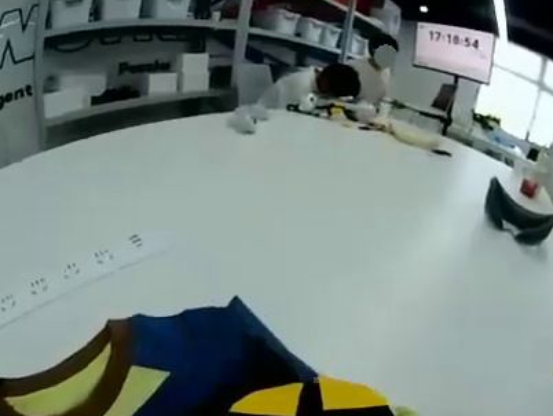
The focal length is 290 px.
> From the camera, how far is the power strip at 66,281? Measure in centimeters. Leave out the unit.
23.2
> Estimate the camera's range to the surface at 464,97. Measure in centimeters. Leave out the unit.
405.0
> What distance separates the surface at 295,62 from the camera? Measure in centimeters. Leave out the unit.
331.7
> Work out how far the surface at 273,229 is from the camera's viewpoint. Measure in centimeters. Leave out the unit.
35.3
